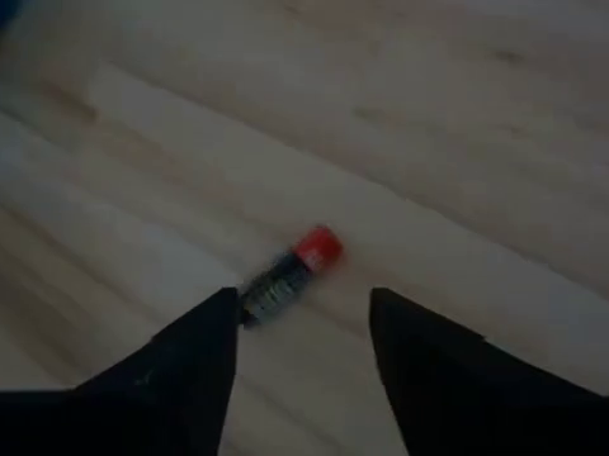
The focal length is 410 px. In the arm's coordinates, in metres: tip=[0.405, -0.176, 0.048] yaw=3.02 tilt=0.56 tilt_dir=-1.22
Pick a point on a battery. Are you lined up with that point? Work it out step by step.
Battery: pixel (270, 291)
Going straight down, the gripper lands at: (333, 295)
Error right in the picture ≈ -0.022 m
Error up in the picture ≈ 0.001 m
Picture right, in the arm's axes = (cos(yaw), sin(yaw)) = (cos(3.02), sin(3.02)) = (-0.993, 0.121)
Picture up, in the arm's axes = (-sin(yaw), cos(yaw)) = (-0.121, -0.993)
Move = error right × picture right + error up × picture up = -0.022 × (-0.993, 0.121) + 0.001 × (-0.121, -0.993) = (0.022, -0.004) m
Target = tip + move = (0.405, -0.176) + (0.022, -0.004) = (0.427, -0.180) m
Distance to move = √(0.022² + (-0.004)²) = 0.022 m
Lined up (within 0.02 m)? 0.022 ≥ 0.02, so no
